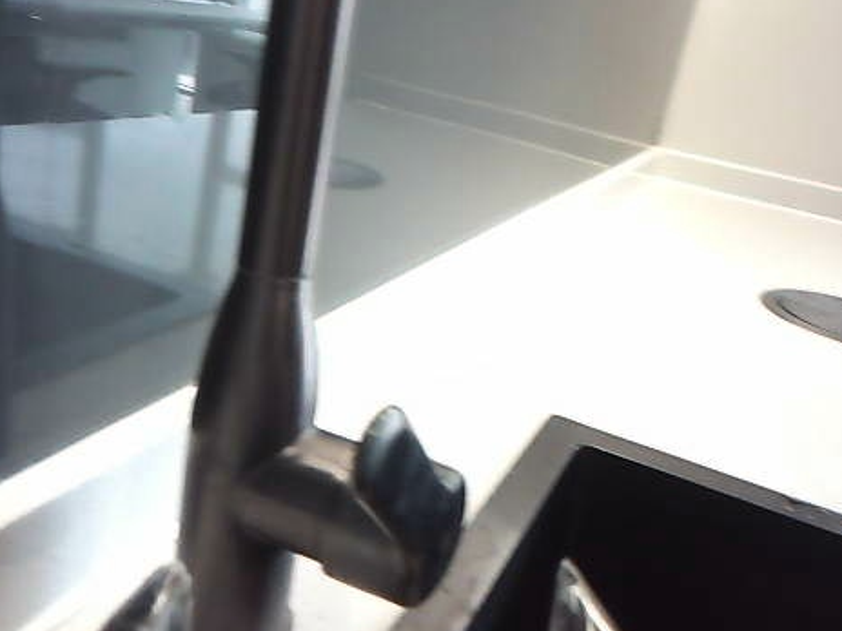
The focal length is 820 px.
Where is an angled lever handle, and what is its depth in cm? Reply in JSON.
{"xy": [403, 514], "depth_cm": 20.7}
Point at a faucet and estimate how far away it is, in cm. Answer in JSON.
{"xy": [278, 486], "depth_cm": 25.6}
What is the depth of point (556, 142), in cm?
84.2
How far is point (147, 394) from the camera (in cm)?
33.8
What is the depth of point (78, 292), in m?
0.286
